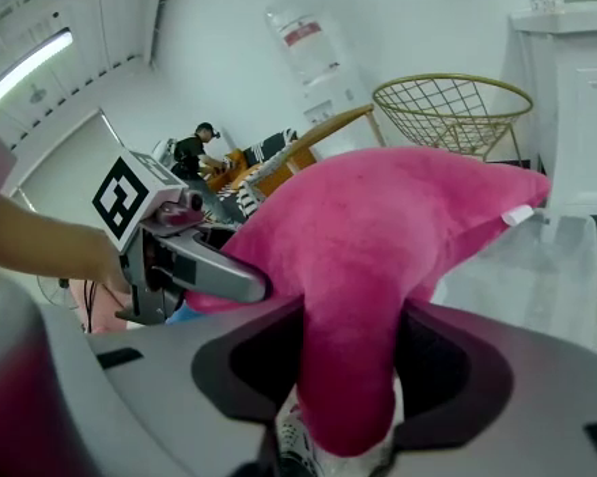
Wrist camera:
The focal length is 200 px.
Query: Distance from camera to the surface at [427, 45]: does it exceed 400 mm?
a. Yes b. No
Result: a
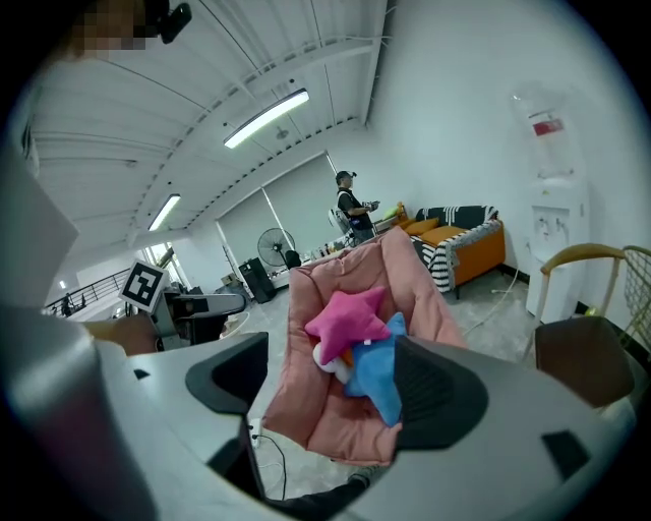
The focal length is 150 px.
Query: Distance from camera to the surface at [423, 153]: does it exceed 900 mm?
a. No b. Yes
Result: b
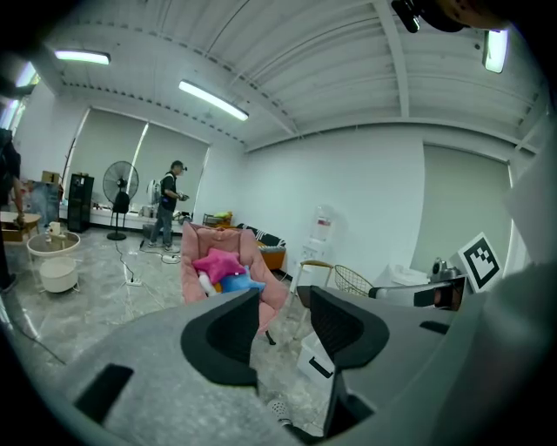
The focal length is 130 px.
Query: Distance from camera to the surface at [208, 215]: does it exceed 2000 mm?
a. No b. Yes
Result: b
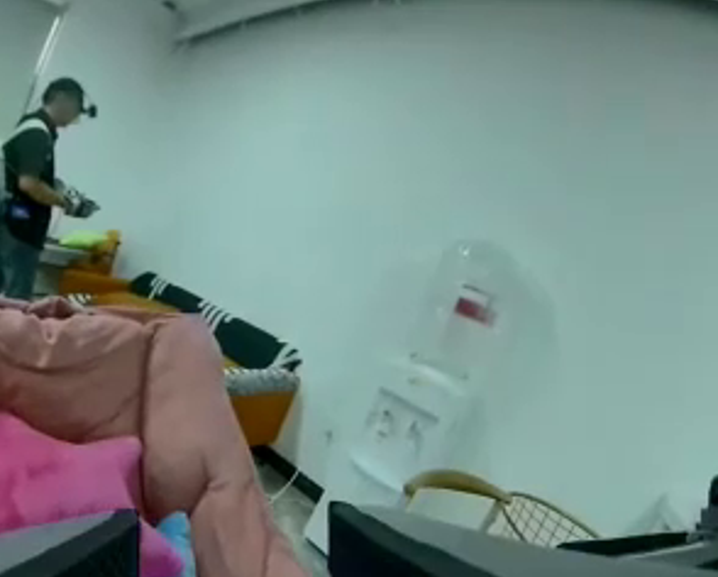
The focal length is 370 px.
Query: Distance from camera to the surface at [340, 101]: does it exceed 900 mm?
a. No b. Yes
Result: b
